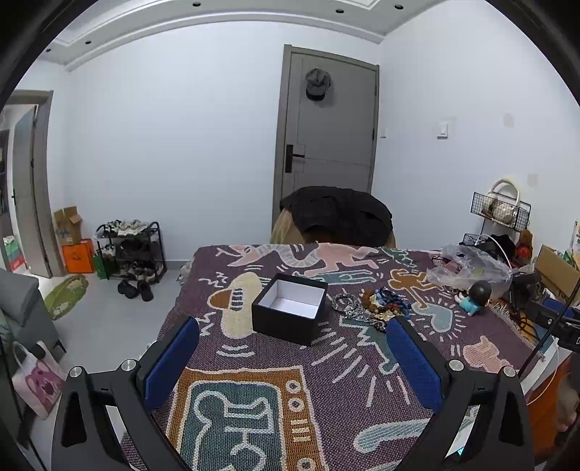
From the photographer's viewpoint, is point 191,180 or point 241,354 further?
point 191,180

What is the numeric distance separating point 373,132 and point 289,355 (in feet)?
6.502

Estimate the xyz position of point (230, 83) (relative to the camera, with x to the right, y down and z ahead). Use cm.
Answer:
(-48.6, -134.1, 134.9)

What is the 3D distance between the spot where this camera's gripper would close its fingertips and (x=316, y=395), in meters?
0.200

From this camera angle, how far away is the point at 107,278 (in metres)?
1.574

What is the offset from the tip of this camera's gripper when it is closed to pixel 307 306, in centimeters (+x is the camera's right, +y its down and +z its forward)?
(3.1, 7.4, 30.6)

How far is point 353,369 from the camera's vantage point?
29.4 cm

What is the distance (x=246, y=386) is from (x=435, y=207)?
134.7 cm

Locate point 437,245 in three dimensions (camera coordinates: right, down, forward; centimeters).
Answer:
(86.3, -3.9, 112.1)

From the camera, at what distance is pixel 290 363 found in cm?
30.3

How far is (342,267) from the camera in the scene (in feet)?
1.980

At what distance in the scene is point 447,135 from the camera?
3.028 ft

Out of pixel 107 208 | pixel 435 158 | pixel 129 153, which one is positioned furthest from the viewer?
pixel 107 208

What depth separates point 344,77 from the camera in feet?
4.719

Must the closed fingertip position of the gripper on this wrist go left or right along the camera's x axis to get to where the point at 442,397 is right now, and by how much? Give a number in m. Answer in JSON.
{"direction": "right", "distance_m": 0.054}

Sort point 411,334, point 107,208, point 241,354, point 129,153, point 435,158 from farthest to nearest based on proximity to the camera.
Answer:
point 107,208 → point 129,153 → point 435,158 → point 241,354 → point 411,334

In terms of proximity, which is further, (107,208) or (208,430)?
(107,208)

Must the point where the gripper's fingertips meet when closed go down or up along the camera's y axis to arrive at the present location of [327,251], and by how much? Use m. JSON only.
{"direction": "up", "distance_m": 0.036}

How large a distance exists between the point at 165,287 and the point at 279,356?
1701mm

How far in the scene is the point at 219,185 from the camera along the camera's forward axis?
1693 millimetres

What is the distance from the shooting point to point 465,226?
0.893 meters

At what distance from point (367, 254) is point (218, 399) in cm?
58.8

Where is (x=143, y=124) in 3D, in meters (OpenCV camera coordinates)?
(-1.243, -1.068, 1.323)

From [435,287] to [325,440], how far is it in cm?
50.1

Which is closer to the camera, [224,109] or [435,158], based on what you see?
[435,158]

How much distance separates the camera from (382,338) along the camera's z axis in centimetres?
35.7

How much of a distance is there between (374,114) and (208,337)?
6.810 ft
